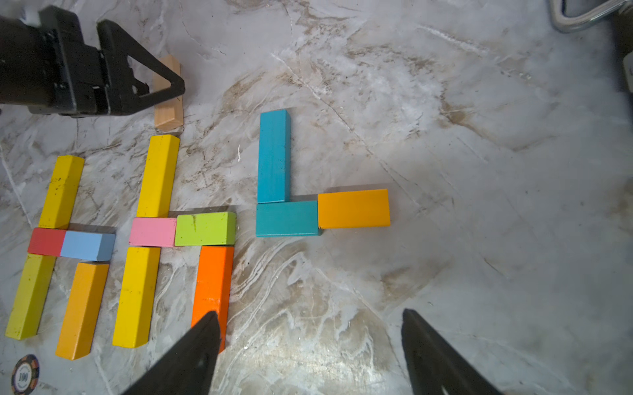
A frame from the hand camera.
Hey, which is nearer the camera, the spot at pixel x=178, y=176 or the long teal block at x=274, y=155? The long teal block at x=274, y=155
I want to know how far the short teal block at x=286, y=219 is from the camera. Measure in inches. 7.9 inches
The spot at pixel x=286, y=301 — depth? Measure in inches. 7.9 inches
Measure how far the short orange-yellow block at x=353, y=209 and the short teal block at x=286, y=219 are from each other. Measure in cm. 6.1 centimetres
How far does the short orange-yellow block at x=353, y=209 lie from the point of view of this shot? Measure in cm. 18.9 centimetres
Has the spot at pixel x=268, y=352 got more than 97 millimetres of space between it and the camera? Yes
